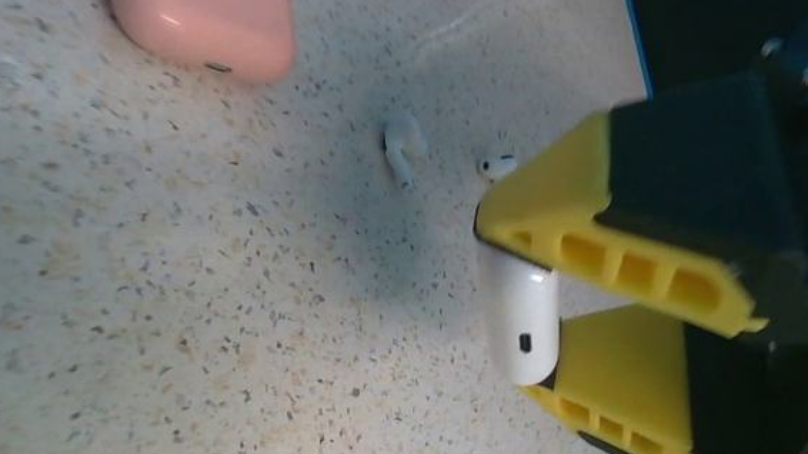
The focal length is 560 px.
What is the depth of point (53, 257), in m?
0.135
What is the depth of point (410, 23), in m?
0.282
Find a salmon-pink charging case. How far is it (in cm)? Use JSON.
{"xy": [211, 9], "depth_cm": 16.2}
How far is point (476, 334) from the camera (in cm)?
27.1
